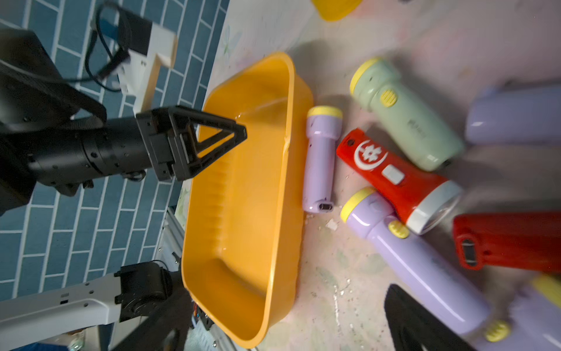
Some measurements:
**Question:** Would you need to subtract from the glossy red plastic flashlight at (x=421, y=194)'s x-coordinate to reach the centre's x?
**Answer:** yes

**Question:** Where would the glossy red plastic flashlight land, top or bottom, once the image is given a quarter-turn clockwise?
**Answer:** bottom

